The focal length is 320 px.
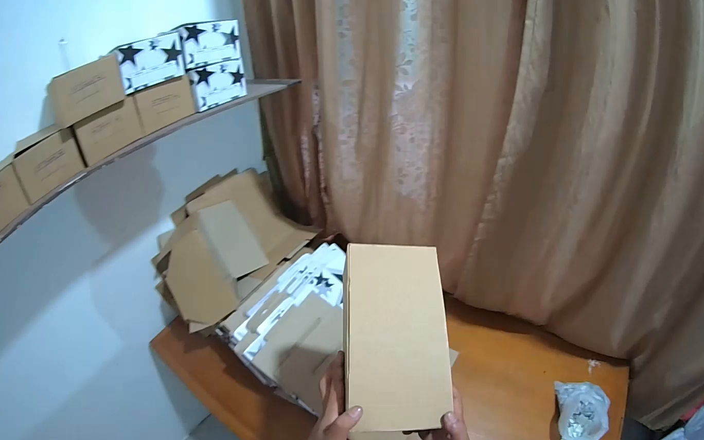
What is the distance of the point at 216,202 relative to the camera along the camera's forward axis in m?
1.019

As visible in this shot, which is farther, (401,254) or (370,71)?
(370,71)

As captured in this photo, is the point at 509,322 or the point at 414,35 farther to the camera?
the point at 509,322

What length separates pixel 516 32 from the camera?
457mm

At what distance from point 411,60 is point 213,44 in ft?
1.440

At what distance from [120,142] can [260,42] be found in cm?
55.9

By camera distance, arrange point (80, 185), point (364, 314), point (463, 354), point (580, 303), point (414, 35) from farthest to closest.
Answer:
1. point (463, 354)
2. point (580, 303)
3. point (80, 185)
4. point (414, 35)
5. point (364, 314)

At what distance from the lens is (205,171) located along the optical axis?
3.239 ft

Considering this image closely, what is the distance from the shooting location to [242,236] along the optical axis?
39.57 inches

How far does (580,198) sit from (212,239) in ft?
3.307

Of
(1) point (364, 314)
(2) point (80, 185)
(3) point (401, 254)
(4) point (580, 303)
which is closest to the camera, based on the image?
(1) point (364, 314)

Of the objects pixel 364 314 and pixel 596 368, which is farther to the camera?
pixel 596 368

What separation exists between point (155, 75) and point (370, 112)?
1.629 ft

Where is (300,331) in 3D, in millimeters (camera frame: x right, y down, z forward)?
(-130, 286, 774)

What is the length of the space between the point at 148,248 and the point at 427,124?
3.014 feet

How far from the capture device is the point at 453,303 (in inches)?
38.60

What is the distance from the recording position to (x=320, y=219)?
1.267 m

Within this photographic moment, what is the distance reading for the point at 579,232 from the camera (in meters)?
0.591

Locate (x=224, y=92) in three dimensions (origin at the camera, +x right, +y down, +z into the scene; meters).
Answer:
(-0.298, -0.303, 0.663)

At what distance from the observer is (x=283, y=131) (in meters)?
1.047

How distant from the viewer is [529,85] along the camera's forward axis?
0.491 m

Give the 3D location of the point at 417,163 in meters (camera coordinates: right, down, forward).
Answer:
(0.157, -0.134, 0.743)

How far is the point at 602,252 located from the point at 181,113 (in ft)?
3.364
